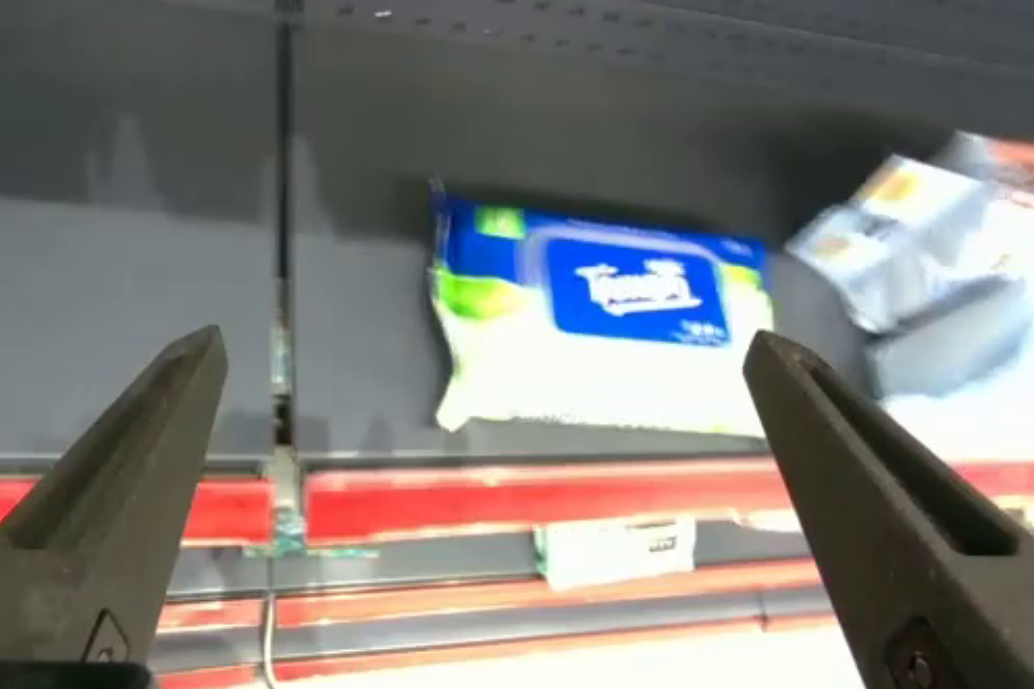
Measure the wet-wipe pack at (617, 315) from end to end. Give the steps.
True size: about 17.4 cm
Edges: (435, 312), (769, 318)
Size in the image = sqrt((769 - 435)^2 + (318 - 312)^2) = 334 px
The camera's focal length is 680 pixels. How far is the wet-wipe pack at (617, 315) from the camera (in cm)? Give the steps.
Distance = focal length * true size / size in the image = 680 * 17.4 / 334 = 35.4 cm
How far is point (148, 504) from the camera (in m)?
0.09
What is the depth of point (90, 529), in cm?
7.7
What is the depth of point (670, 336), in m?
0.33
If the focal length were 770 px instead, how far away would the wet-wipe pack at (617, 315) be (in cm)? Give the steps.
Distance = focal length * true size / size in the image = 770 * 17.4 / 334 = 40.1 cm
